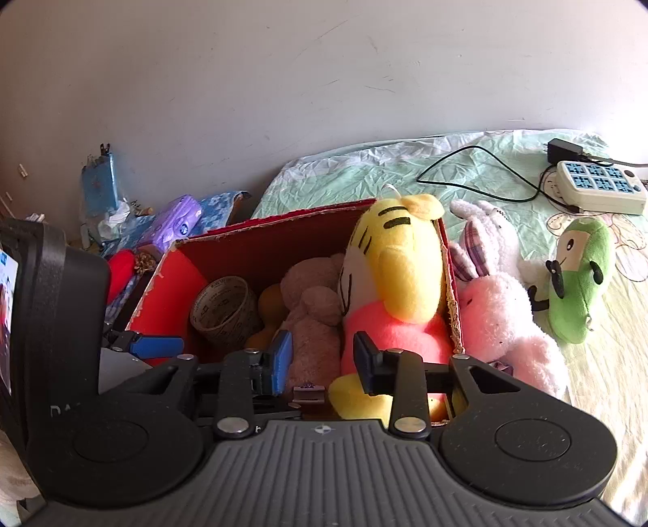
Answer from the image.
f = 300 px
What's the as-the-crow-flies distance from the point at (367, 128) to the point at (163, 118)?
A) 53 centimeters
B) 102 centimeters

A)

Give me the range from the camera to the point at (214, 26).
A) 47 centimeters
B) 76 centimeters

A)

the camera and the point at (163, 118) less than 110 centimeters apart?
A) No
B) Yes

B)

